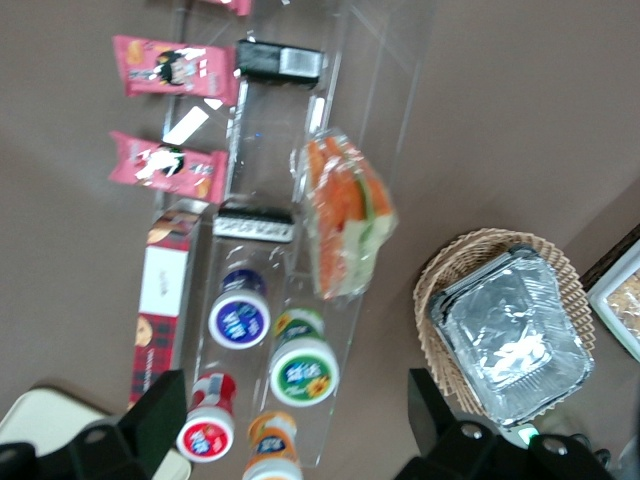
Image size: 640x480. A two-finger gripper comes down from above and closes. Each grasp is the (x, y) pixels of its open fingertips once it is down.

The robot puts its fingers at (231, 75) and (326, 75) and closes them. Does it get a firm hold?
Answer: Yes

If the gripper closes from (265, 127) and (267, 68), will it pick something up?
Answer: No

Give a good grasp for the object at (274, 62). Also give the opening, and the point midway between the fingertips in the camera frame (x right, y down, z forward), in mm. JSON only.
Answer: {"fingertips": [[276, 97], [281, 37]], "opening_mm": 52, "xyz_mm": [-42, -160, 355]}

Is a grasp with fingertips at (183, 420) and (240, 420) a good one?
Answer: Yes

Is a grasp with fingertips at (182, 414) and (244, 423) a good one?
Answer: Yes

